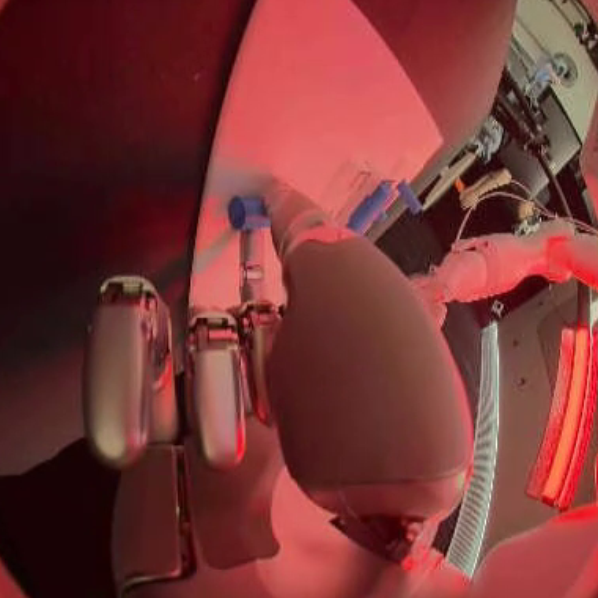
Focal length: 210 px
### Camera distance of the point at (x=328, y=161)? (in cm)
14.0

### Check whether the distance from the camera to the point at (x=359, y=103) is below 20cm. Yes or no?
Yes.

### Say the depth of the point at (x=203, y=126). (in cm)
7.0

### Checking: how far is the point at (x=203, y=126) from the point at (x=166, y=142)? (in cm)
1.6

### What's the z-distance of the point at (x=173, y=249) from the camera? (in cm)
11.2

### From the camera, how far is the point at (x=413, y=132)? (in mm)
186

